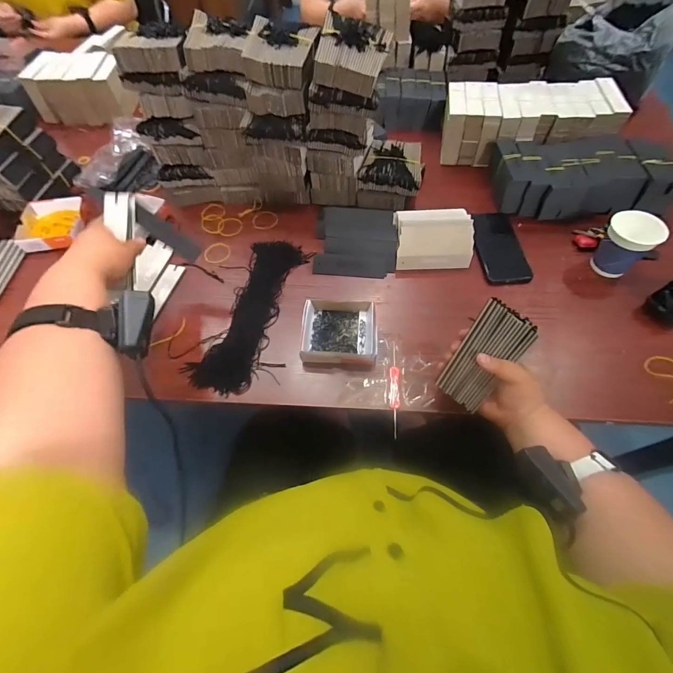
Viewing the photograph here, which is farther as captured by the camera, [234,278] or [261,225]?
[261,225]

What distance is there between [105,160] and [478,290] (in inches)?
32.58

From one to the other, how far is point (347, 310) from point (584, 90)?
665 millimetres

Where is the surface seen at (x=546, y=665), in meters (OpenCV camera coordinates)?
(0.116, 0.182, 0.203)

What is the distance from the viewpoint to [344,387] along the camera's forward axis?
53.8 cm

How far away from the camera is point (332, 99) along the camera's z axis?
0.56 meters

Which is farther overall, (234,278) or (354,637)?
(234,278)

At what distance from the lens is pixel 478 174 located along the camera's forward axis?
0.75 m

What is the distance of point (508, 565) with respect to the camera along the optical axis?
0.25m

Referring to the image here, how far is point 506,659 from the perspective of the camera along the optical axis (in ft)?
0.67

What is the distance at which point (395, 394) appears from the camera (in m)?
0.53

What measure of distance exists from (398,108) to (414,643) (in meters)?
0.94

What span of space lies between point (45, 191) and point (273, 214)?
0.47 metres

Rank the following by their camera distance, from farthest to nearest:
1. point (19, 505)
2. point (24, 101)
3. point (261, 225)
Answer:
1. point (24, 101)
2. point (261, 225)
3. point (19, 505)

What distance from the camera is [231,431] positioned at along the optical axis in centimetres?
67.6

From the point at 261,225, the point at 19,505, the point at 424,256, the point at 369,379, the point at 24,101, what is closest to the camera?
the point at 19,505

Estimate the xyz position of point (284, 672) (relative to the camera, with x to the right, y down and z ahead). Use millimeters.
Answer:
(-28, 179, 197)

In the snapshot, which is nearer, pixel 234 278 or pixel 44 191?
pixel 234 278

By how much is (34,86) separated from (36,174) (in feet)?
1.08

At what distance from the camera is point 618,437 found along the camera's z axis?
82.2 centimetres

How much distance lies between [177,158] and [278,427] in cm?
54.4

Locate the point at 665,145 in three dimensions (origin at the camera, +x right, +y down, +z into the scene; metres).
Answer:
(0.625, -0.362, 0.679)

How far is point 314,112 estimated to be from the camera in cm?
58.4
